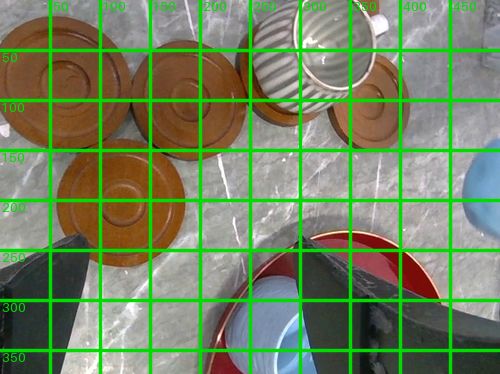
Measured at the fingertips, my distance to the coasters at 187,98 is 9.2 inches.
